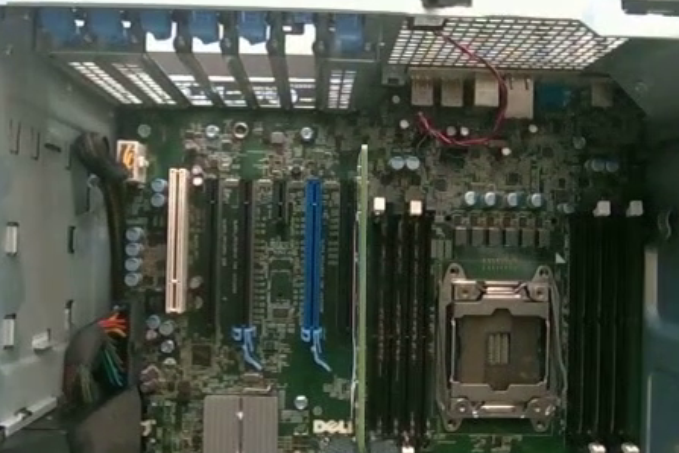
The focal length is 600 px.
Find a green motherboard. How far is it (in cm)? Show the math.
Position in the image: (309, 248)
Edges: (143, 308), (620, 312)
Size in pixels = sqrt((620 - 143)^2 + (312 - 308)^2) = 477 px
True size: about 29.6 cm
Depth = focal length * true size / size in pixels = 600 * 29.6 / 477 = 37.2 cm
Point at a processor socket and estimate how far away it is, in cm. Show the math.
Position in the image: (498, 336)
Edges: (497, 416), (499, 279)
Size in pixels = sqrt((499 - 497)^2 + (416 - 279)^2) = 137 px
True size: about 8.4 cm
Depth = focal length * true size / size in pixels = 600 * 8.4 / 137 = 36.8 cm
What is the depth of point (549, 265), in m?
0.37
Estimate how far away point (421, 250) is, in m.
0.37
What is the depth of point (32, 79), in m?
0.26
